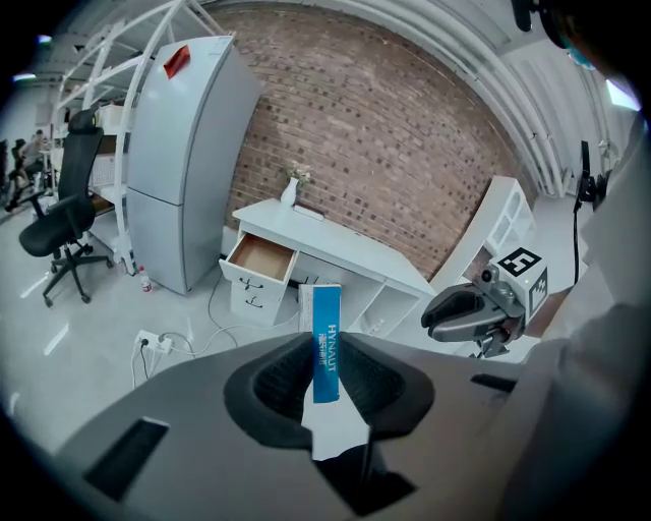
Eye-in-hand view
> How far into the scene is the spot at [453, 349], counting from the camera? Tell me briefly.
About 1275 millimetres from the camera.
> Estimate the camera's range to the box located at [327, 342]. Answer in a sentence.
The camera is 103 millimetres from the box located at [327, 342].
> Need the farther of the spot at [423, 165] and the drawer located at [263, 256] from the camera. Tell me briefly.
The spot at [423, 165], by depth.
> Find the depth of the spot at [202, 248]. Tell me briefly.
About 1034 millimetres from the camera.
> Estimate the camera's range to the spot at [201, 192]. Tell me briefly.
778 millimetres, roughly.
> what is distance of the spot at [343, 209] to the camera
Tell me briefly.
1285 millimetres or so.
